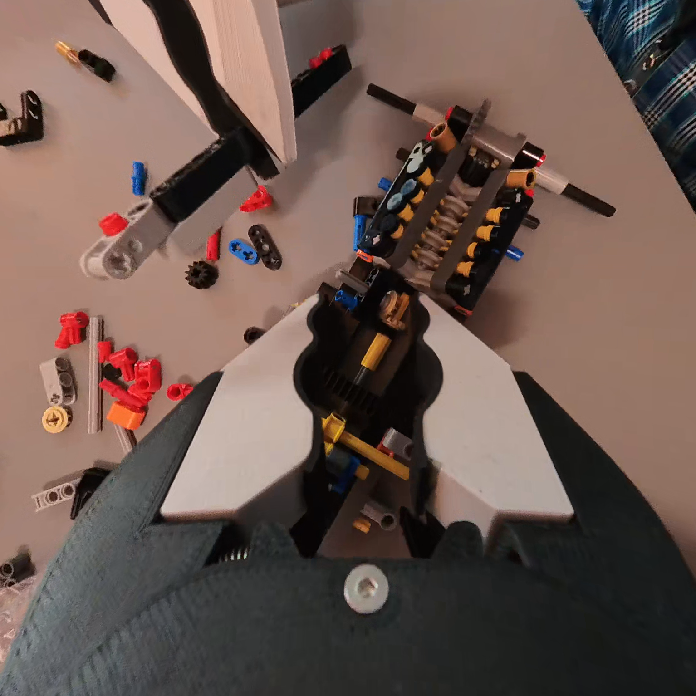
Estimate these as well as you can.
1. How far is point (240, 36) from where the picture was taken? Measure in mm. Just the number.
94
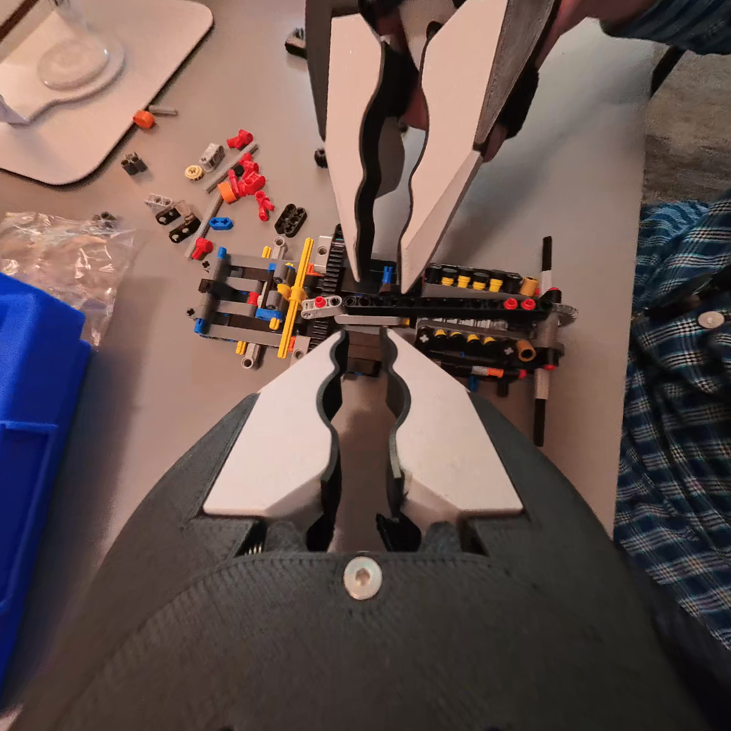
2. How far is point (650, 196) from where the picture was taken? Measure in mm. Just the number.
1080
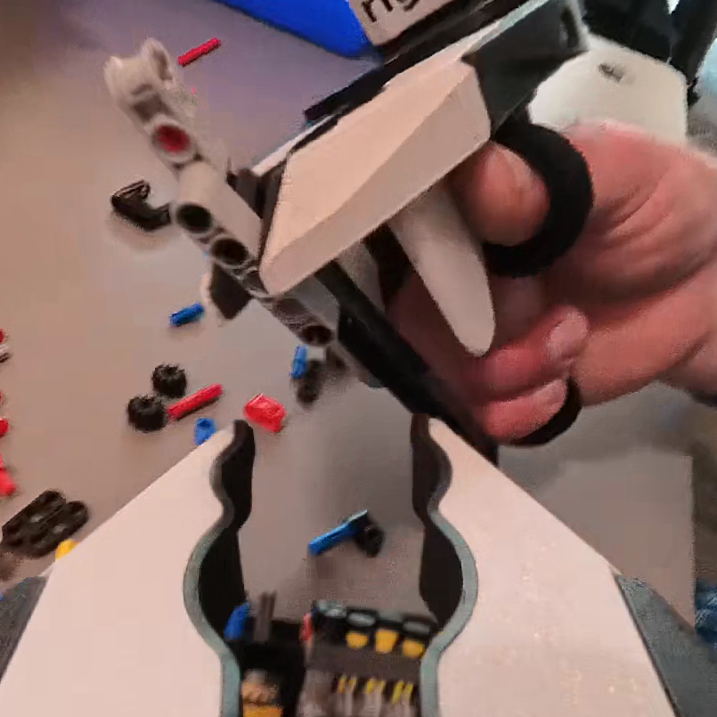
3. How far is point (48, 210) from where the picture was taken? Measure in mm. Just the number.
340
